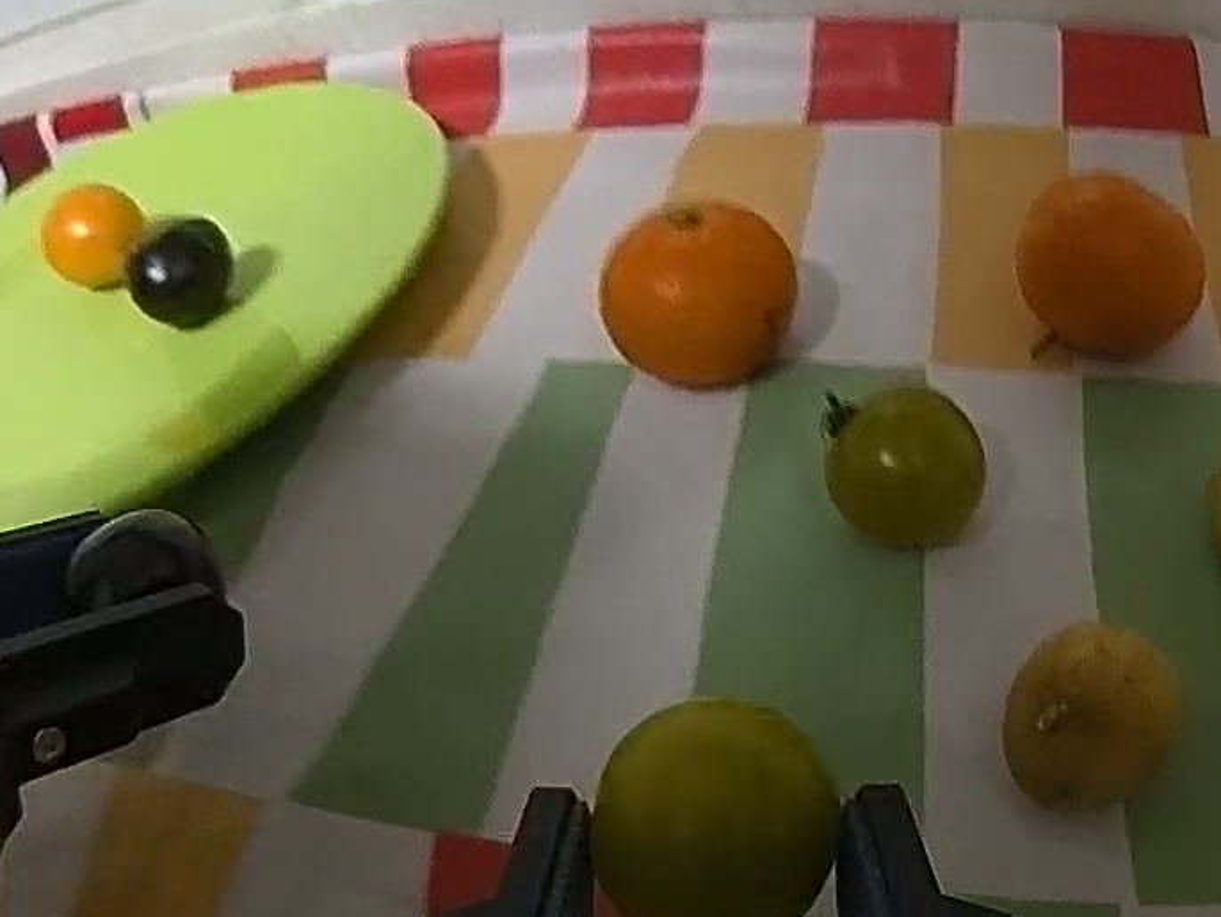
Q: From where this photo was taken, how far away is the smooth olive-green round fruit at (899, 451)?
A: 18.3 centimetres
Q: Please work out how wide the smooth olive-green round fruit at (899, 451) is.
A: 2.7 centimetres
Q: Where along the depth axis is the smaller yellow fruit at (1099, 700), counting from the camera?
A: 14.4 centimetres
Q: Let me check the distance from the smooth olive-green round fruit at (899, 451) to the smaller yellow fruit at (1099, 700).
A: 5.8 centimetres
